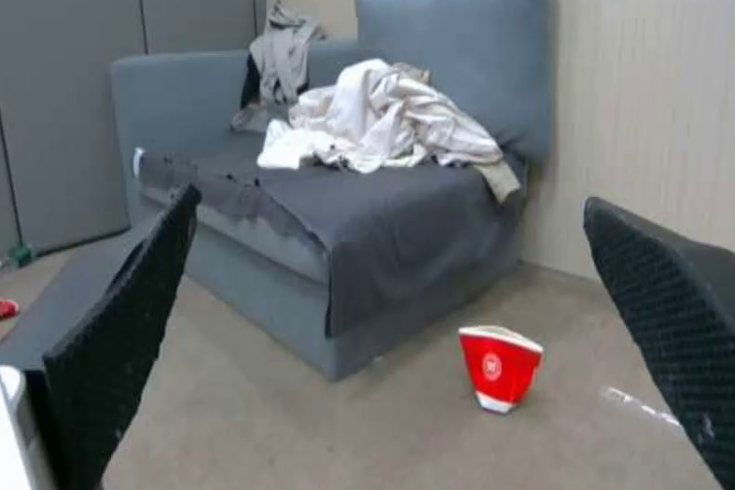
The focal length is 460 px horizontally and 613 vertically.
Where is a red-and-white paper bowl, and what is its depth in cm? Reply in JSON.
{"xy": [499, 366], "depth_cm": 83.3}
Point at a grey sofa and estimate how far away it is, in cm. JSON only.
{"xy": [329, 237], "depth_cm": 83.5}
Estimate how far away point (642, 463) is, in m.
0.712
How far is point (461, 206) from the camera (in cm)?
106.7
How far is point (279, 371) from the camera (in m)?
0.998
